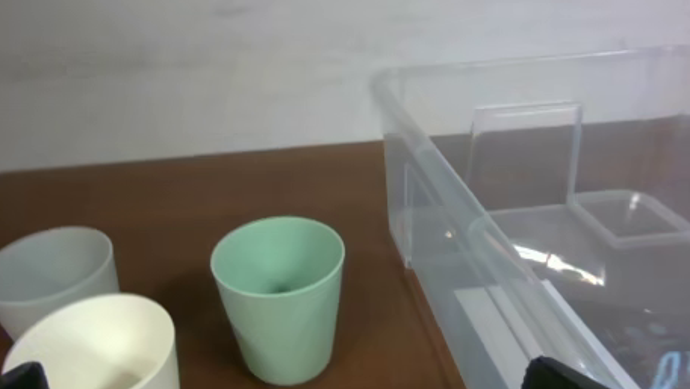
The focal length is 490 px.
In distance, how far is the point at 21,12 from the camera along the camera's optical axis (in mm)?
518

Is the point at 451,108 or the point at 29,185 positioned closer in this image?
the point at 451,108

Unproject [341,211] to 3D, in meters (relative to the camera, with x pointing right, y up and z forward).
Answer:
(-0.005, -0.017, 0.491)

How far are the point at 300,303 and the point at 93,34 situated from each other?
1.504ft

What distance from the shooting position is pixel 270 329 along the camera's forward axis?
0.262 m

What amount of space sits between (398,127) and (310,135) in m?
0.314

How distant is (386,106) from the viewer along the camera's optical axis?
34.9cm

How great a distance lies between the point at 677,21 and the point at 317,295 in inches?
23.69

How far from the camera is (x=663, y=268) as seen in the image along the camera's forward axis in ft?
1.318

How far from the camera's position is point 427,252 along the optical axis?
351mm

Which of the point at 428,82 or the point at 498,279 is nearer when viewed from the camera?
the point at 498,279

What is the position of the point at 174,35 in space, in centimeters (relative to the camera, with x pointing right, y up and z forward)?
(-19.6, 18.3, 55.4)

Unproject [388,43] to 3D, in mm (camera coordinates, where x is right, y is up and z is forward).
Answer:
(49, 177, 593)

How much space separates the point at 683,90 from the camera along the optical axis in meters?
0.442

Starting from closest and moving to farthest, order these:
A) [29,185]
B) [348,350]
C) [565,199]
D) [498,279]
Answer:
[498,279] → [348,350] → [565,199] → [29,185]

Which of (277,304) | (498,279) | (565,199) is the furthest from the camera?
(565,199)

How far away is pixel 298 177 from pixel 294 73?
0.432 ft

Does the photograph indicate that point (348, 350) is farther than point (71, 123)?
No

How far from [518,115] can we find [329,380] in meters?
0.274

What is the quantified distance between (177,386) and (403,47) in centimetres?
47.7

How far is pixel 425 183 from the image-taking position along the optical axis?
0.285 metres

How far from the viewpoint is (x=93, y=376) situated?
258 millimetres

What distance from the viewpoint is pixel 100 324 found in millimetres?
250
